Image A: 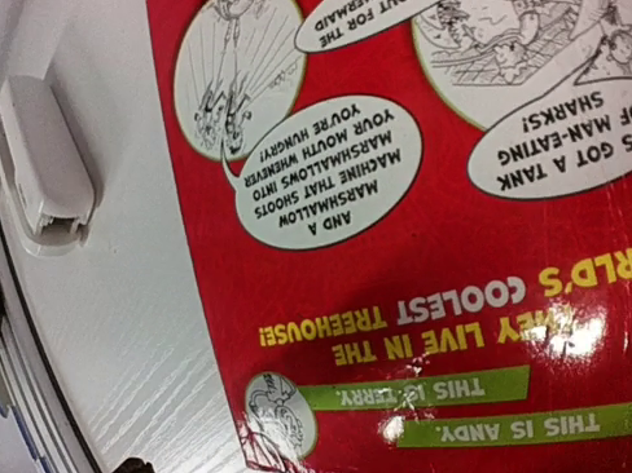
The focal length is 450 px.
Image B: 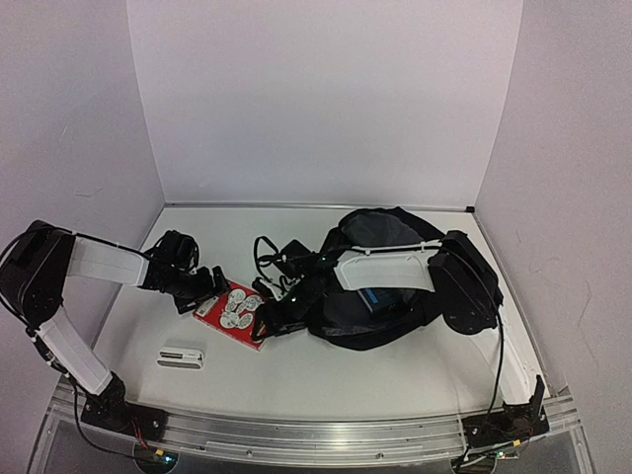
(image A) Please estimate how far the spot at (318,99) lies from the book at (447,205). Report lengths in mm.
approx. 35 mm

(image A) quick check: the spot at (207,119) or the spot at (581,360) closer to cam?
the spot at (581,360)

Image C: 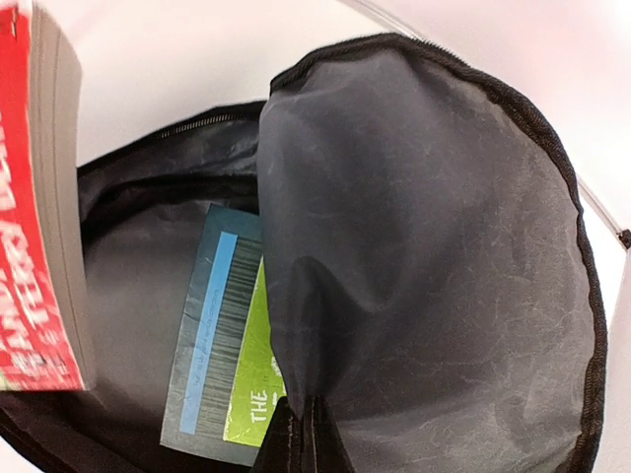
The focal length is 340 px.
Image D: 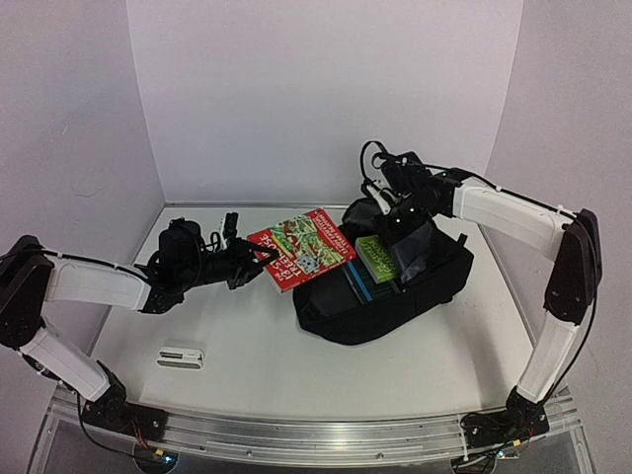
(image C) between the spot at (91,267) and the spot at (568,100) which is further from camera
the spot at (568,100)

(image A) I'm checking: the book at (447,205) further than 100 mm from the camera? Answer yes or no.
no

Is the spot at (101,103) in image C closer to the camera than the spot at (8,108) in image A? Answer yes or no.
no

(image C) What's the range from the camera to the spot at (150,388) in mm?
approx. 216 mm

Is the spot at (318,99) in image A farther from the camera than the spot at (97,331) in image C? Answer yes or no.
no

